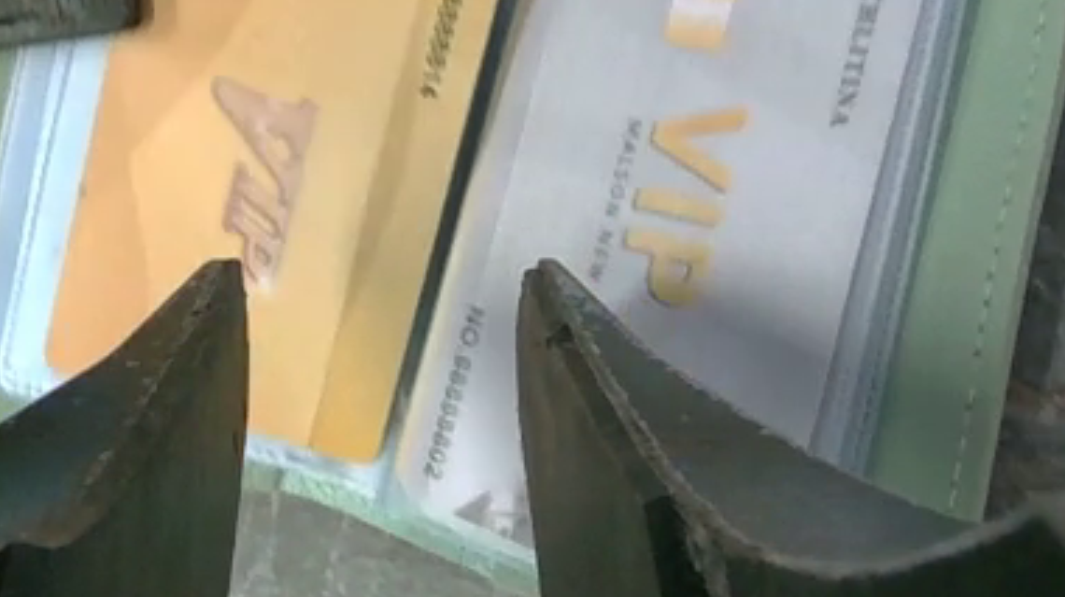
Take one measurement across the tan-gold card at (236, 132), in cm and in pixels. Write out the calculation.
Actual size: about 5.3 cm
Endpoints: (101, 99), (449, 184)
Size in the image = sqrt((449 - 101)^2 + (184 - 99)^2) = 358 px
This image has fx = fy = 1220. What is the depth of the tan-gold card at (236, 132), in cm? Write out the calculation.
Depth = focal length * actual size / size in the image = 1220 * 5.3 / 358 = 18.1 cm
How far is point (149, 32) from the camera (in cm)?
17.7
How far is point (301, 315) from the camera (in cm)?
17.2
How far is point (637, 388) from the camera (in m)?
0.100
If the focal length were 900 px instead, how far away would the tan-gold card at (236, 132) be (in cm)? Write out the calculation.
Depth = focal length * actual size / size in the image = 900 * 5.3 / 358 = 13.3 cm
